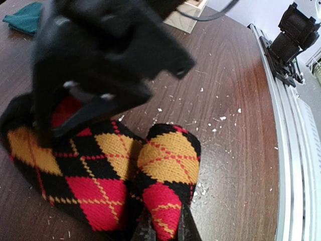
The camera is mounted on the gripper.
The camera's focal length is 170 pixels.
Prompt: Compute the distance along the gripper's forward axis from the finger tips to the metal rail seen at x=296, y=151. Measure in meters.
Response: 0.096 meters ahead.

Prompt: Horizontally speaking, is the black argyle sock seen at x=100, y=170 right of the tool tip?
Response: no

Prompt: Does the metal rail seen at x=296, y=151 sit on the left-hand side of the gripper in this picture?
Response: no

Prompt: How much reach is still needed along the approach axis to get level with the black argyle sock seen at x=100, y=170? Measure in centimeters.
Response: The black argyle sock seen at x=100, y=170 is 1.4 centimeters ahead.

